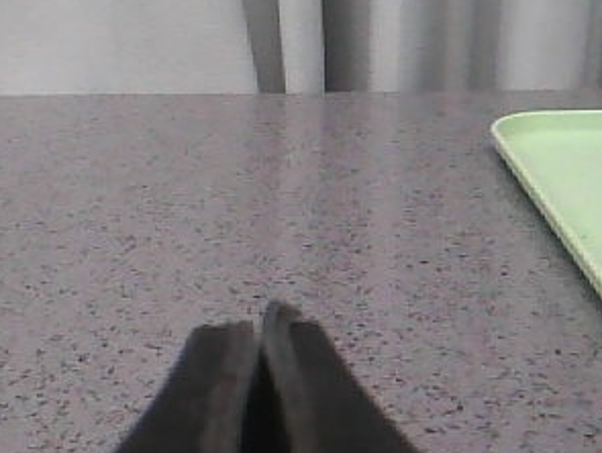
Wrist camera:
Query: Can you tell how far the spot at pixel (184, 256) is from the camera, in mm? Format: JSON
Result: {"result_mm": 413}
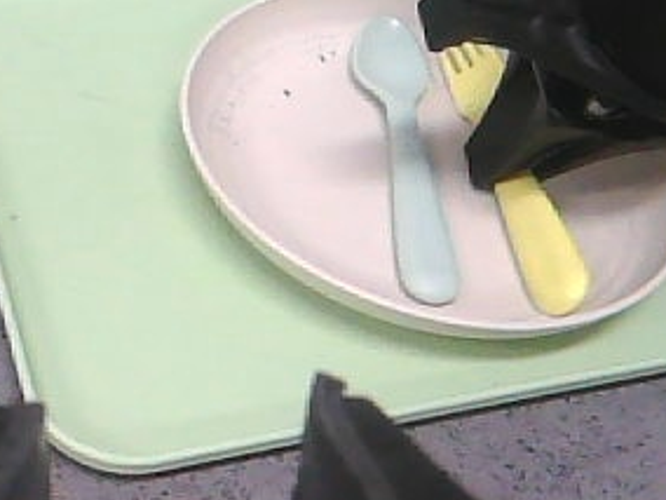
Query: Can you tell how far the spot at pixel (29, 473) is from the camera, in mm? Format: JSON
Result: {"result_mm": 105}
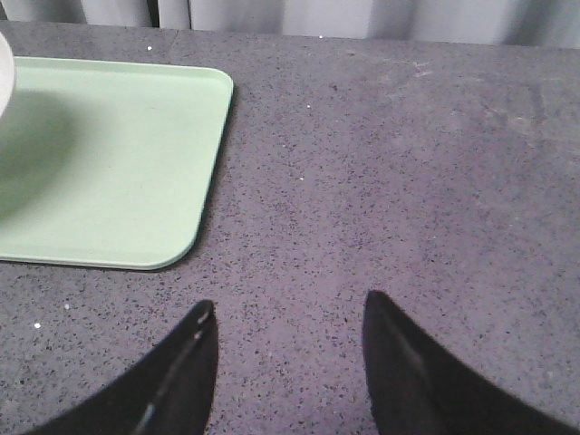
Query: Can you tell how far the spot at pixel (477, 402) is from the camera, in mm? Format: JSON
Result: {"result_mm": 67}
